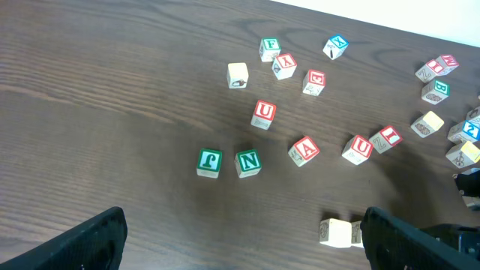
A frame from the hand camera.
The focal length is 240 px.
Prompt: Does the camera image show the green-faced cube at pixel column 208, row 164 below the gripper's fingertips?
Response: No.

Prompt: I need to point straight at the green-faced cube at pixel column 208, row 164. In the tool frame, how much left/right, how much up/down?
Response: Go 4 cm left and 11 cm down.

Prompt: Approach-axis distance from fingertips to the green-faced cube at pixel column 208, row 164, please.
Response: Around 21 cm forward.

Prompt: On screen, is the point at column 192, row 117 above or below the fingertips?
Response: In the picture, the point at column 192, row 117 is above the fingertips.

